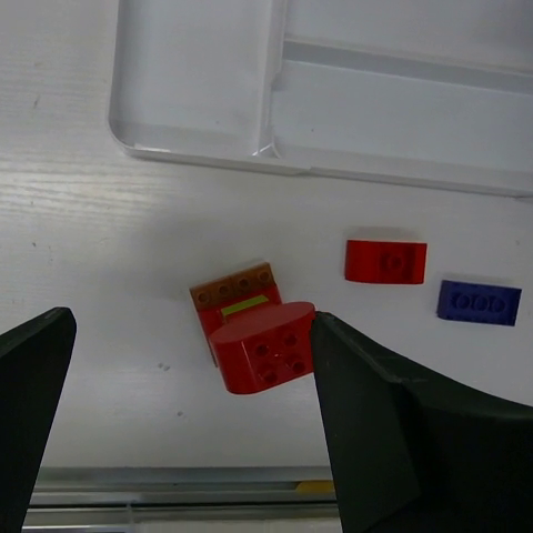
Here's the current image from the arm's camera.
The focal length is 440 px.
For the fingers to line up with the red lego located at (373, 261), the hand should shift 5.2 inches right.
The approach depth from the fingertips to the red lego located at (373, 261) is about 5.1 inches.
